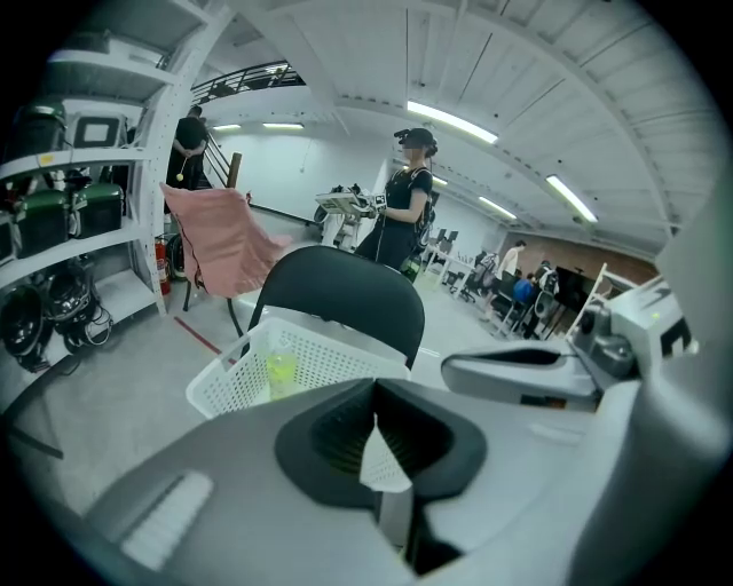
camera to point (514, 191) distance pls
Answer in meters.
Roughly 3.005 m.
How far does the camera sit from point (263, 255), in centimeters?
Estimated at 87.6 cm.
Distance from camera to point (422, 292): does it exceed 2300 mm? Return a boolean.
True
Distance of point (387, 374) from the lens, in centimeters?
Approximately 38.1 cm.
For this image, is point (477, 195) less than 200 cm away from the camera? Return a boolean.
False
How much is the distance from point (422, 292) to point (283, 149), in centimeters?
My estimate is 471.3 cm.
